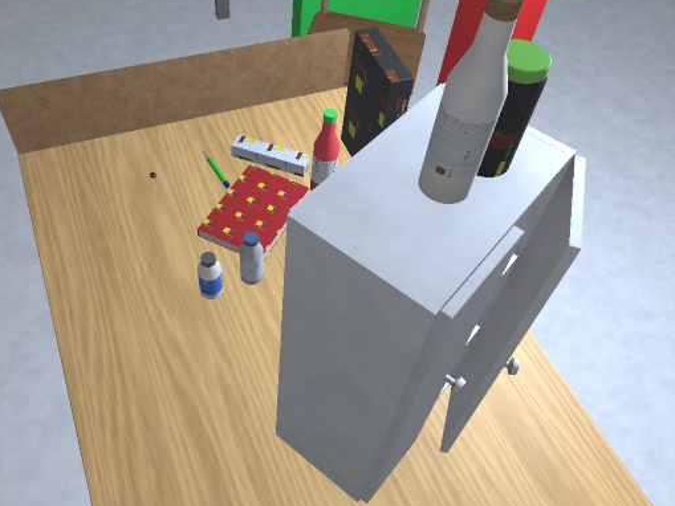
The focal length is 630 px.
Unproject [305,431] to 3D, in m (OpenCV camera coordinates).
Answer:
(-0.053, 0.298, 1.043)

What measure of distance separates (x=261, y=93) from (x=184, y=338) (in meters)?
0.866

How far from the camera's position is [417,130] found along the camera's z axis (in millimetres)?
788

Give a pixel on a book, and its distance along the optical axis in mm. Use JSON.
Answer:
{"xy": [252, 209], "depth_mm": 1460}

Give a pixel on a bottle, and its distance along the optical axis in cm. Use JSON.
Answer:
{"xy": [251, 258], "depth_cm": 128.7}

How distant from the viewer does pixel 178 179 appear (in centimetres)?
153.0

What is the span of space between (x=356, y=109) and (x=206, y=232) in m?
0.469

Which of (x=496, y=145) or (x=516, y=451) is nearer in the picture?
(x=496, y=145)

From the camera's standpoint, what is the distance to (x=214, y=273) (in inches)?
49.77

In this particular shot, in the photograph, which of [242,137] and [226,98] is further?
[226,98]

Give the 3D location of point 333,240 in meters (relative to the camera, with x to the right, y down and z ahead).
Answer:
(-0.005, -0.013, 0.665)

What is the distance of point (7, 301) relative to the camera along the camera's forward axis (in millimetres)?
2085

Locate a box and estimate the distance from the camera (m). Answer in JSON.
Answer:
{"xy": [271, 155], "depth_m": 1.559}

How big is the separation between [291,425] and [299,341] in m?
0.286

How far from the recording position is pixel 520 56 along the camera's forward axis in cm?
64.7

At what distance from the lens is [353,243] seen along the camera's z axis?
66.6cm

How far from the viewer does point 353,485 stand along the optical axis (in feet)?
3.457

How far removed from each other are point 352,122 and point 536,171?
0.868 meters

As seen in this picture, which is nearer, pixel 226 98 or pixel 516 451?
pixel 516 451

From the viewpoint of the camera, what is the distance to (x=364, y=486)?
40.37 inches
